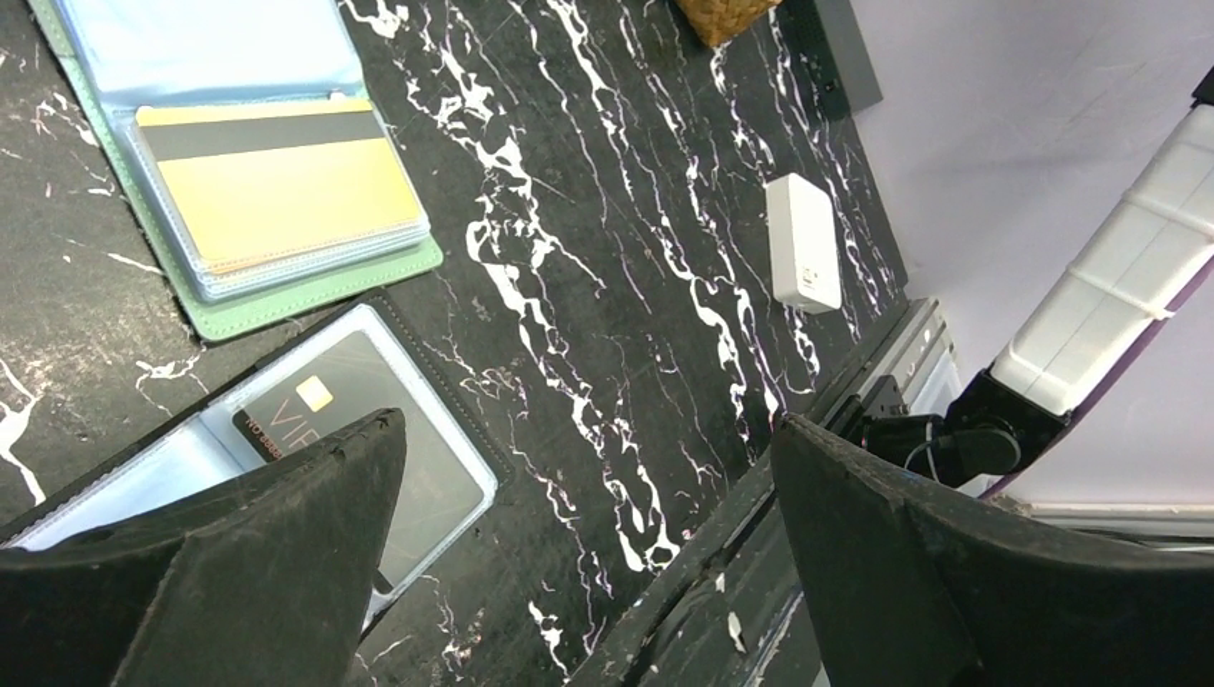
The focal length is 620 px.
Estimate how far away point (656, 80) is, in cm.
42.6
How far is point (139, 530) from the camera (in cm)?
7.7
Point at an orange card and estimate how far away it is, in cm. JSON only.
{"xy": [272, 193], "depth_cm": 22.1}
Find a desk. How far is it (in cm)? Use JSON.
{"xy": [616, 215], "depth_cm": 37.3}
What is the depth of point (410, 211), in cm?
25.7
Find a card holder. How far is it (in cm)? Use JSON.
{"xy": [318, 295], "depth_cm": 23.5}
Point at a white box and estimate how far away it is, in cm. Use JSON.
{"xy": [802, 244], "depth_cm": 48.6}
